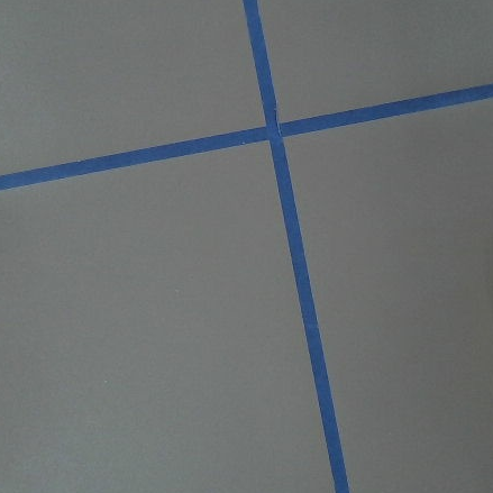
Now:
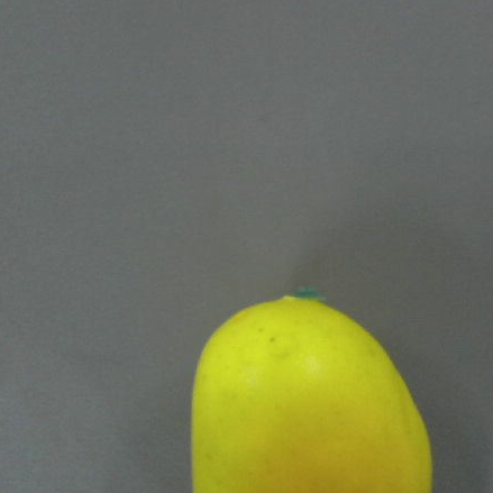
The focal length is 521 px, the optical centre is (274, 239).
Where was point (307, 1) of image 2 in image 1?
out of view
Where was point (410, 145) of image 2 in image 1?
out of view
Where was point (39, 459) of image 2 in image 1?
[488, 362]
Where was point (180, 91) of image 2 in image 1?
out of view
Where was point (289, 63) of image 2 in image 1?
out of view
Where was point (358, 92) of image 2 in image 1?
out of view
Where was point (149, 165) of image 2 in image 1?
out of view
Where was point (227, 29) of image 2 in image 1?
out of view
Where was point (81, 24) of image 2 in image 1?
[477, 143]
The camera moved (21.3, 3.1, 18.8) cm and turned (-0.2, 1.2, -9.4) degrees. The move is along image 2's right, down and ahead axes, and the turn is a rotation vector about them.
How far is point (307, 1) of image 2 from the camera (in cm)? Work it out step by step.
Same point in image 1: out of view, so can't triangulate
Estimated depth ≈ 18.5 cm
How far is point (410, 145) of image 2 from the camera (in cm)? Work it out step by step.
Same point in image 1: out of view, so can't triangulate
Estimated depth ≈ 18.8 cm
